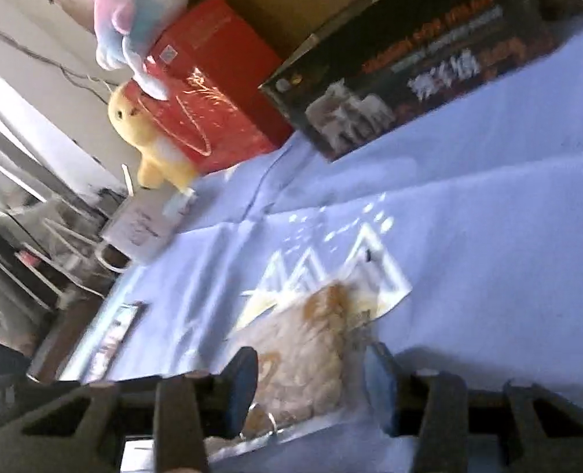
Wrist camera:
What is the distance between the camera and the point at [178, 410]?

7.9 centimeters

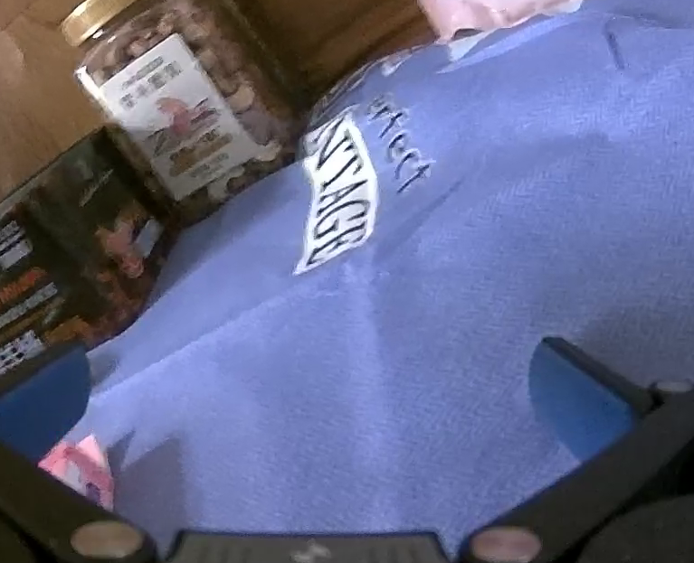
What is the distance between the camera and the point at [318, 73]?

43.5 centimeters

